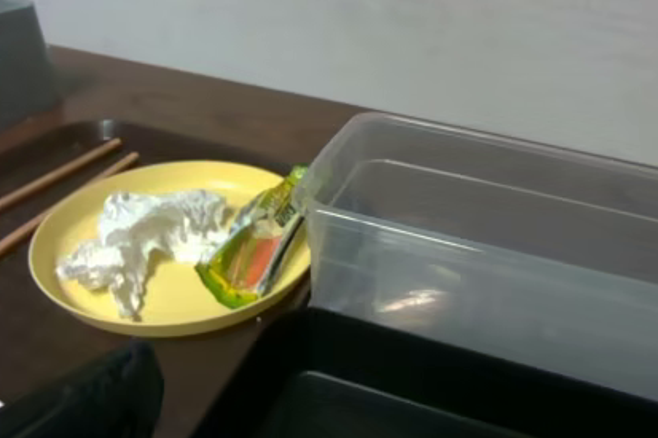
Query: Break down the path from the hand to the black tray seen at <354, 402> into its three gripper-frame parts. I need it in inches.
Result: left: 1.1, down: 5.7, forward: 5.2
Query: How far left/right must the TCP travel to sit in line with the yellow plate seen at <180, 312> (inches)?
Result: left: 5.4
Query: Determine the axial distance between the fingertips and the yellow plate. I need it in inches.
Result: 7.1
